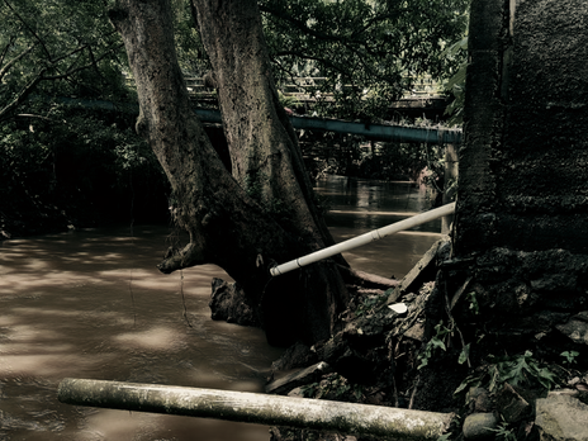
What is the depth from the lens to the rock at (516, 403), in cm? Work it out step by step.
Edge pixels: (498, 391), (526, 417)
Real span parallel to the image plane ~ 14.9 cm
Span in pixels = sqrt((526 - 498)**2 + (417 - 391)**2) = 38 px
Focal length ~ 590 px
Distance from the camera = focal length * real span / span in pixels = 590 * 14.9 / 38 = 231.3 cm
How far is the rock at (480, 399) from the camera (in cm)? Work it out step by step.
Edge pixels: (478, 386), (478, 412)
Real span parallel to the image plane ~ 10.8 cm
Span in pixels = 412 - 386 = 26 px
Distance from the camera = focal length * real span / span in pixels = 590 * 10.8 / 26 = 245.1 cm
